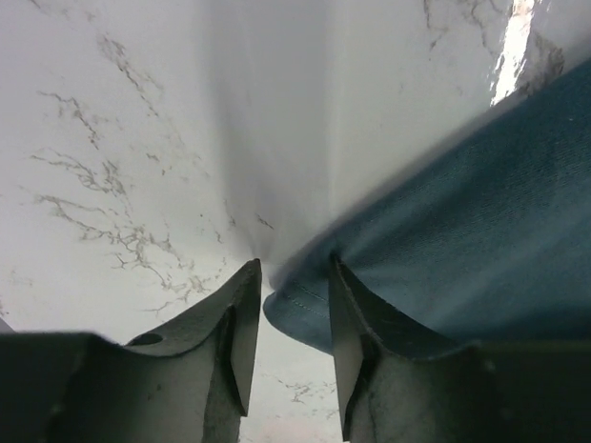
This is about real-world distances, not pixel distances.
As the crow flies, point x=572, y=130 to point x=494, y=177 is 1 in.
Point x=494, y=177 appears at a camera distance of 4 in.
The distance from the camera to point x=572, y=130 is 4 in.
